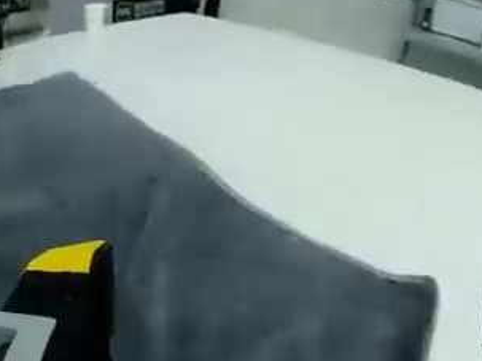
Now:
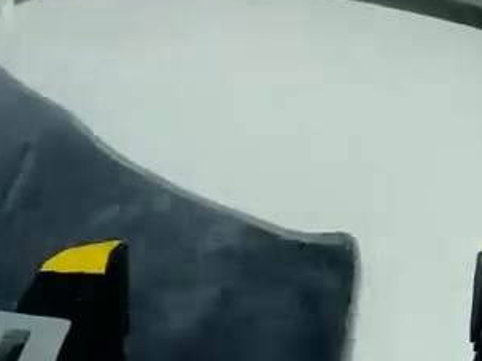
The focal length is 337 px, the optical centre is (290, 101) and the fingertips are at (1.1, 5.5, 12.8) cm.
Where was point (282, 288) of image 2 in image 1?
[371, 318]
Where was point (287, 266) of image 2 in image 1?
[376, 299]
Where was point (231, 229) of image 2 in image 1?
[330, 265]
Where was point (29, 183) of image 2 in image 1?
[159, 212]
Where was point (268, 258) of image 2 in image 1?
[361, 291]
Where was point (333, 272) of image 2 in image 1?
[415, 308]
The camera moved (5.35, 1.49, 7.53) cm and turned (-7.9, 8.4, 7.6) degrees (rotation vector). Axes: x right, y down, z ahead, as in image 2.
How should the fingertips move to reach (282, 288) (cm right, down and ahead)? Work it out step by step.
Match in image 1: (371, 318)
Lens distortion: too large to triangulate
Depth by eye ~ 16.6 cm
Right of the camera ~ -0.5 cm
Down from the camera ~ 10.4 cm
Offset = (right, down, depth) - fingertips = (-0.5, 10.4, 16.6) - (1.1, 5.5, 12.8) = (-1.6, 4.9, 3.8) cm
If I closed now, would that point be between the fingertips? no
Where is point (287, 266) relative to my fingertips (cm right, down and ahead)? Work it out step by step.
Match in image 1: (376, 299)
Lens distortion: too large to triangulate
Depth by eye ~ 18.0 cm
Right of the camera ~ -0.2 cm
Down from the camera ~ 9.6 cm
Offset = (right, down, depth) - fingertips = (-0.2, 9.6, 18.0) - (1.1, 5.5, 12.8) = (-1.3, 4.1, 5.2) cm
If I closed now, would that point be between the fingertips? no
